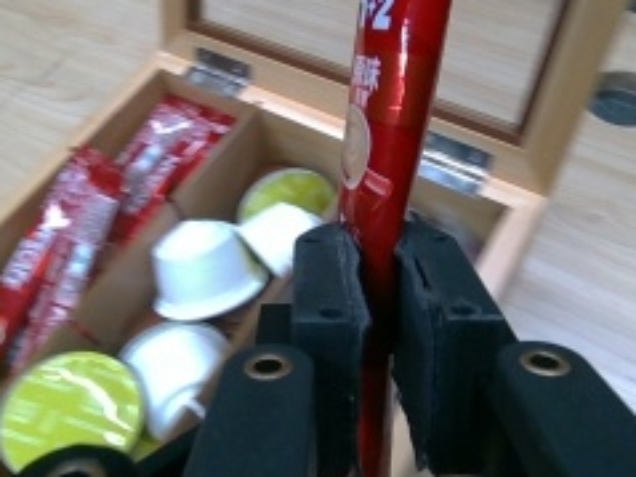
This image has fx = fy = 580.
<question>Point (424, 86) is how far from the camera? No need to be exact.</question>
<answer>From the viewpoint of this photo, point (424, 86) is 9 cm away.</answer>
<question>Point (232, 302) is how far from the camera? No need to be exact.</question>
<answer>From the viewpoint of this photo, point (232, 302) is 26 cm away.</answer>
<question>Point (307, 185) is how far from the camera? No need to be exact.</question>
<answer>From the viewpoint of this photo, point (307, 185) is 30 cm away.</answer>
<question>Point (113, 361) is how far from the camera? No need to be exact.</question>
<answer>From the viewpoint of this photo, point (113, 361) is 24 cm away.</answer>
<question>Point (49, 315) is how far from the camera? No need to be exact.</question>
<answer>From the viewpoint of this photo, point (49, 315) is 27 cm away.</answer>
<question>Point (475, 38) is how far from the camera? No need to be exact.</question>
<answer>From the viewpoint of this photo, point (475, 38) is 41 cm away.</answer>
